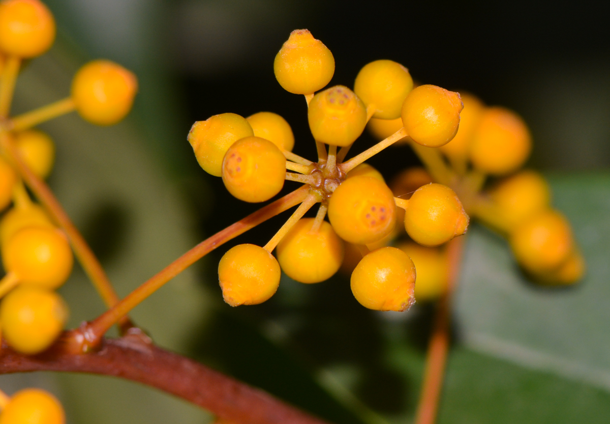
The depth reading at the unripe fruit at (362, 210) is 6.9 centimetres.
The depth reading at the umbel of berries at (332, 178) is 7.4 centimetres.
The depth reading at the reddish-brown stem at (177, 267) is 7.7 centimetres.
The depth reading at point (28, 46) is 9.2 centimetres.
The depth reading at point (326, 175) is 7.4 centimetres.
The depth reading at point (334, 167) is 7.4 centimetres.
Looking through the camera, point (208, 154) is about 7.5 centimetres away.
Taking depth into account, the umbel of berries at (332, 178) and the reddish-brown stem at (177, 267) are 1.4 centimetres apart.
